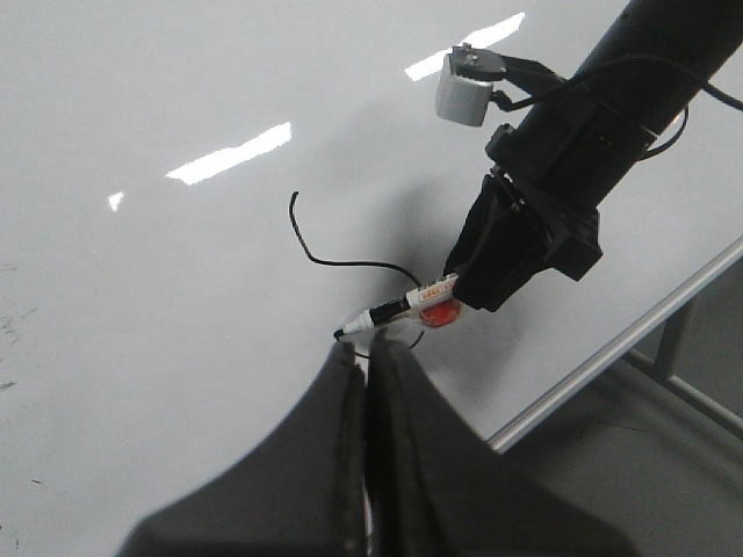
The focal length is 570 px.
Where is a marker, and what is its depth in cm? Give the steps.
Location: (432, 295)
Opposite edges: (334, 337), (453, 285)
Size in the image = √((453 - 334)² + (337 - 285)²) = 130 px
Actual size ≈ 9.0 cm
Depth = focal length · actual size / size in the image = 570 · 9.0 / 130 = 39.5 cm
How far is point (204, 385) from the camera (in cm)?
35.2
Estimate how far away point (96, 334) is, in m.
0.327
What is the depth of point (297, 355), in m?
0.379
